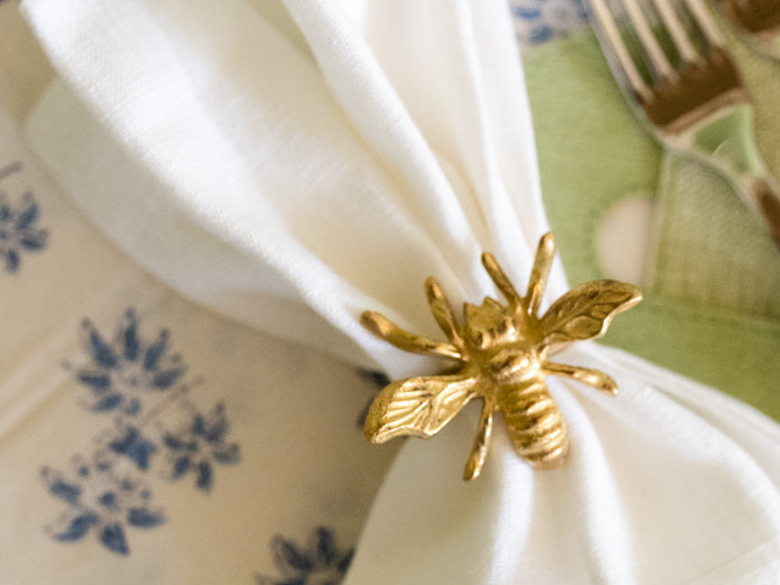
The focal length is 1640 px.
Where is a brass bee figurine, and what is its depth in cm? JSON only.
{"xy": [499, 363], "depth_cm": 29.5}
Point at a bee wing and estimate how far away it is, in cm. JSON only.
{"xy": [418, 407], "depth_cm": 28.9}
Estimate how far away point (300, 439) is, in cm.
35.6
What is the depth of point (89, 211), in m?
0.352
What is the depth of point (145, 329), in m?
0.357
